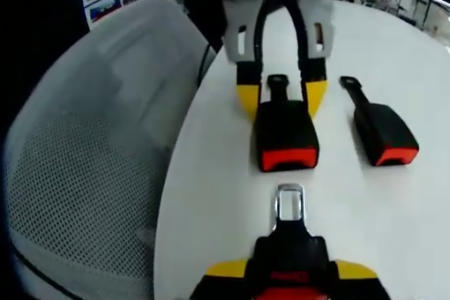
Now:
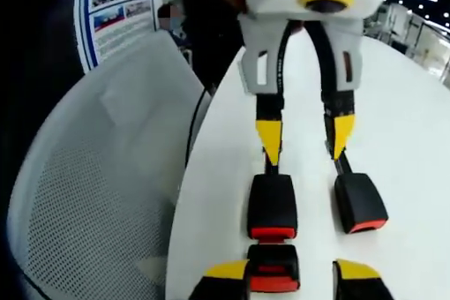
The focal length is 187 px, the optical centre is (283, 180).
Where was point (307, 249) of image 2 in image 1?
[330, 181]
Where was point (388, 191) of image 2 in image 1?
[411, 130]
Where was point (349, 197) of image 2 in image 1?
[374, 122]
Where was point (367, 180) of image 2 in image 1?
[390, 110]
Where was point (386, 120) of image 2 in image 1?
[400, 70]
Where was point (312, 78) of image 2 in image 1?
hidden
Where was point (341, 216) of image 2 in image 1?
[364, 147]
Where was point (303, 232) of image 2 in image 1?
[323, 163]
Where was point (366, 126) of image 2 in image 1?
[380, 72]
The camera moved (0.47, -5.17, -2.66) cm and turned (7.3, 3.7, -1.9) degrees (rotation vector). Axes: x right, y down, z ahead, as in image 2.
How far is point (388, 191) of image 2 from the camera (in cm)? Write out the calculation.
Match in image 1: (411, 130)
Lens distortion: too large to triangulate
Depth ≈ 24.3 cm
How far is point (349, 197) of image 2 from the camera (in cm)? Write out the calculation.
Match in image 1: (374, 122)
Lens distortion: too large to triangulate
Depth ≈ 20.1 cm
